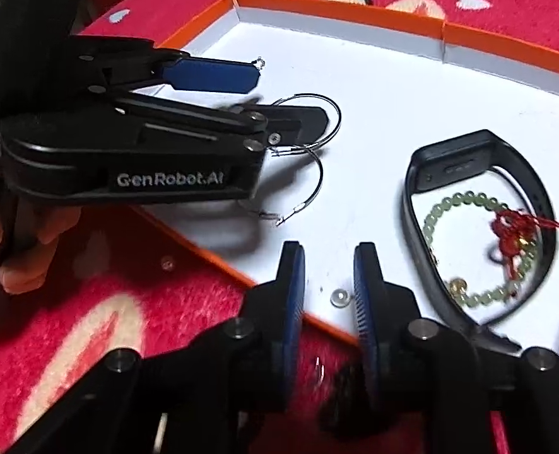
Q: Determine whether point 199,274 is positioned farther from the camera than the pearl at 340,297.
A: yes
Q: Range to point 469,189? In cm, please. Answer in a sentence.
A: Along the camera's viewing axis, point 469,189 is 16.4 centimetres out.
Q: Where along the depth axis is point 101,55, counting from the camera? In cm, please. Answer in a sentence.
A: The depth of point 101,55 is 15.3 centimetres.
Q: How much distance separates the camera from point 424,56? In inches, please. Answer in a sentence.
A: In camera coordinates, point 424,56 has a depth of 8.8 inches.
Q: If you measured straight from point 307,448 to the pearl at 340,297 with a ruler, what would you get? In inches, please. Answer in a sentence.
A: Point 307,448 and the pearl at 340,297 sit about 2.6 inches from each other.
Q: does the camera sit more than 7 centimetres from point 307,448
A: yes
